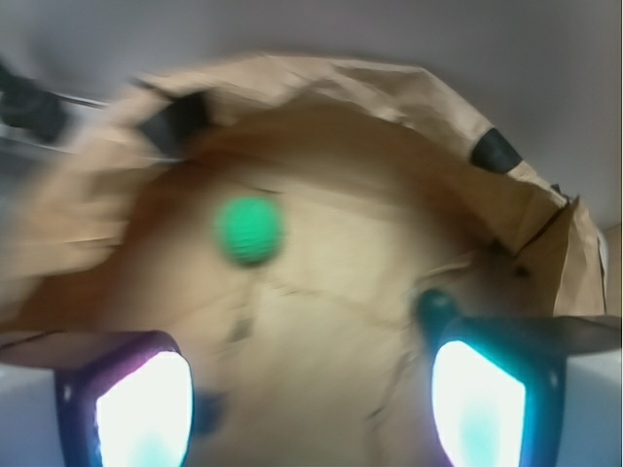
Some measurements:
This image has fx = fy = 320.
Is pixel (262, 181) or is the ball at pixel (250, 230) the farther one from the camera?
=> pixel (262, 181)
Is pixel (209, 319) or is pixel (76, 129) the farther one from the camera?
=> pixel (76, 129)
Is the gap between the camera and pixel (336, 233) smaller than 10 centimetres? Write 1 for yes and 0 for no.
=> 0
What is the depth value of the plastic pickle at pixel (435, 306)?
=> 20.0 centimetres
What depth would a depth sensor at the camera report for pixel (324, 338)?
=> 20.8 centimetres
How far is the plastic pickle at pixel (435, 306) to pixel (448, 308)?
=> 0.8 centimetres
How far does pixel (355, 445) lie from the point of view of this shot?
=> 19.1 centimetres
